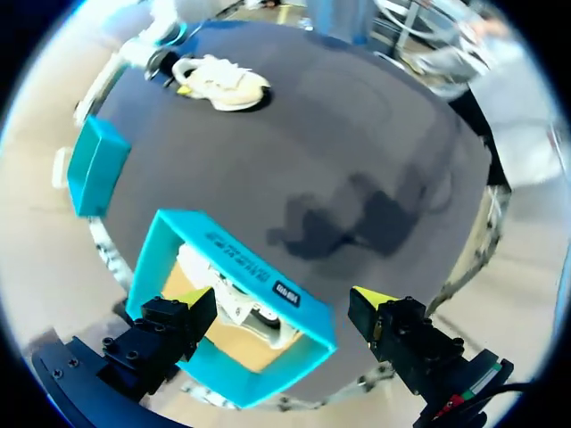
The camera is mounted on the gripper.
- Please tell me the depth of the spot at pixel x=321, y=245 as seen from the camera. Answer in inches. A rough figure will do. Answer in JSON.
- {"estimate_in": 15}
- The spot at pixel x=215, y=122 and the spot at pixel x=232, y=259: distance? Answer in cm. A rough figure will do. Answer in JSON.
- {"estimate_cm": 34}
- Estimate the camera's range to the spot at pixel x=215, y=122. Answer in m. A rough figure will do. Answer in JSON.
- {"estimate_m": 0.41}
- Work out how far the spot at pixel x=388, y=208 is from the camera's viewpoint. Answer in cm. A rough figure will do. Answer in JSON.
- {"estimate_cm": 35}
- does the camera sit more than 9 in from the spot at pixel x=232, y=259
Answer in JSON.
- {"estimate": true}
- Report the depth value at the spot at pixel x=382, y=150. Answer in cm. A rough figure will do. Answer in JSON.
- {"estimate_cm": 35}
